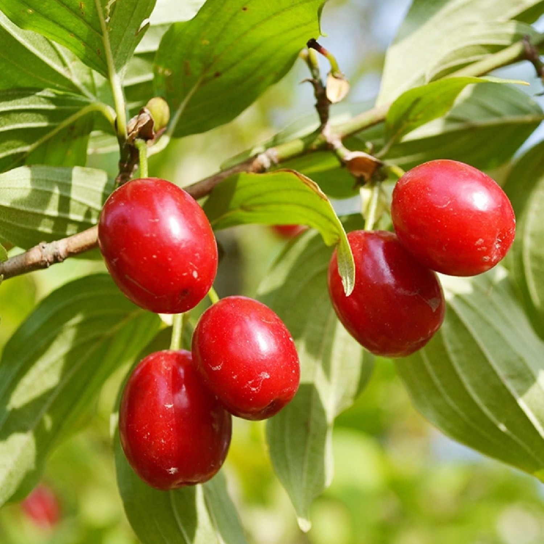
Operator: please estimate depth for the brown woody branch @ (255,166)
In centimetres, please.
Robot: Somewhere near 15.3 centimetres.
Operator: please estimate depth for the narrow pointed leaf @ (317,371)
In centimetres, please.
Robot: Somewhere near 17.0 centimetres.
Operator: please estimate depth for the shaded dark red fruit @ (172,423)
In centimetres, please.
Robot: Somewhere near 13.5 centimetres.
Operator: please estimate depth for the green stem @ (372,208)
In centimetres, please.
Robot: Somewhere near 15.4 centimetres.
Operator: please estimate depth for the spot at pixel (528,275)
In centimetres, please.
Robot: Somewhere near 17.7 centimetres.
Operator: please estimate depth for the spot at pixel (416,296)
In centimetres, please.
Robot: Somewhere near 13.7 centimetres.
